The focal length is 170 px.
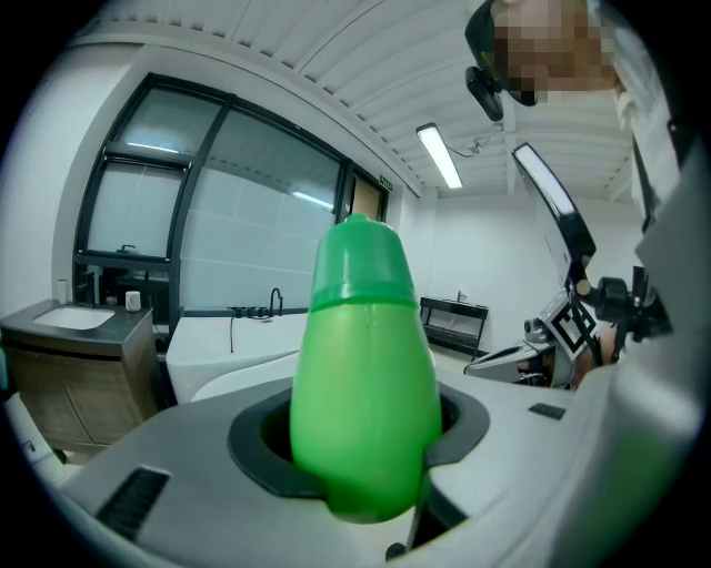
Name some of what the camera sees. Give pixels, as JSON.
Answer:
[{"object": "bottle", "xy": [364, 366]}]

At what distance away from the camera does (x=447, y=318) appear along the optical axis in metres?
2.478

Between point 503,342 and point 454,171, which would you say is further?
point 503,342

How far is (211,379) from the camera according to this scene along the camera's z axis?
580mm

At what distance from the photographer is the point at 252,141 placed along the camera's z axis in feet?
3.821

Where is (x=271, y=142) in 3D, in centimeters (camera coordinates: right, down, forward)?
(-85.5, -140.9, 129.8)

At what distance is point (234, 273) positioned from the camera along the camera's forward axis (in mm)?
1273

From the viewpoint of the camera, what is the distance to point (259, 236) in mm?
1390

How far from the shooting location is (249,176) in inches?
48.64

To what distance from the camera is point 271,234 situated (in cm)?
147.4

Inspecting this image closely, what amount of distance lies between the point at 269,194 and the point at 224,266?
78.3 centimetres

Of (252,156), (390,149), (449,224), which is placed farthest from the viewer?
(449,224)

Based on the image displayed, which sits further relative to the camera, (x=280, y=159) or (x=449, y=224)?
(x=449, y=224)

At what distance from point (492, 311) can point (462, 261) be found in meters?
0.913

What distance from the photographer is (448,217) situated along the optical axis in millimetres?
2615

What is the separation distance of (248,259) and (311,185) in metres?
1.068

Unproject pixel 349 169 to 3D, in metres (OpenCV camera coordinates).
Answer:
(-0.089, -1.474, 1.955)

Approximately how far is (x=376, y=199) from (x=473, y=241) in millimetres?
1703
